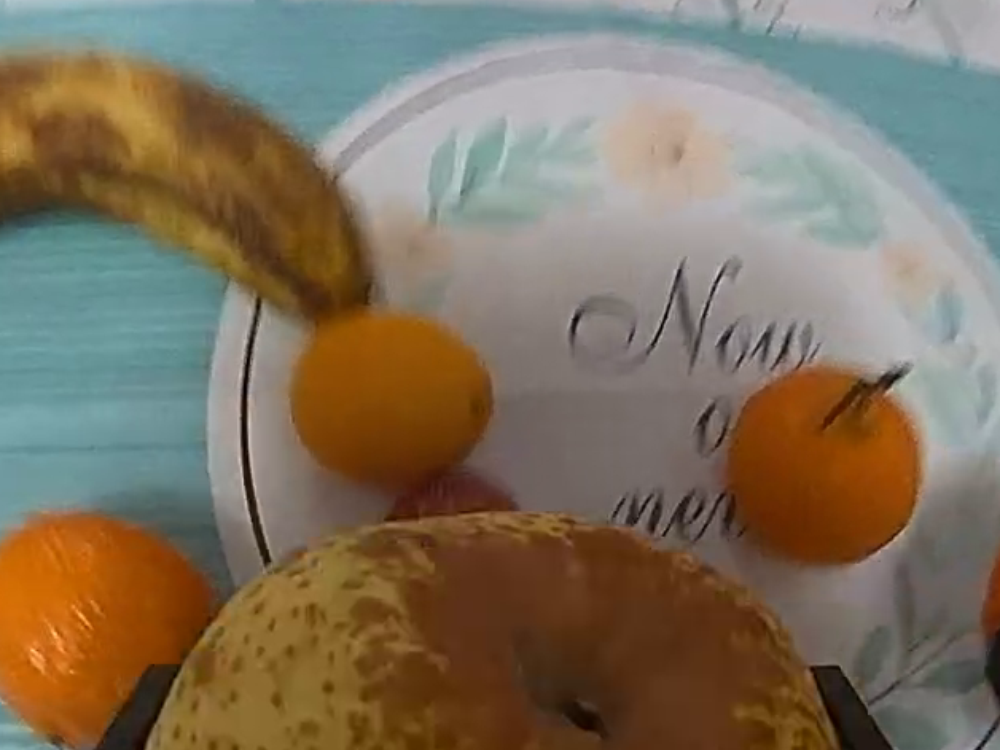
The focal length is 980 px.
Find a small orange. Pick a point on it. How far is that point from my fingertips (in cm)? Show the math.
Where the fingertips would meet: pixel (477, 687), depth ≈ 13.1 cm
Small orange: pixel (825, 448), depth ≈ 17.1 cm
Ahead = object depth − fingertip depth = 17.1 − 13.1 = 4.0 cm
Right of the fingertips ≈ 6.3 cm
Down from the fingertips ≈ -3.2 cm
Straight-line distance = √(ahead² + right² + down²) = √(4.0² + 6.3² + (-3.2)²) = 8.1 cm
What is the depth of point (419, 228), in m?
0.21
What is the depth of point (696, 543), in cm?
19.5
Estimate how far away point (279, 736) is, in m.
0.07
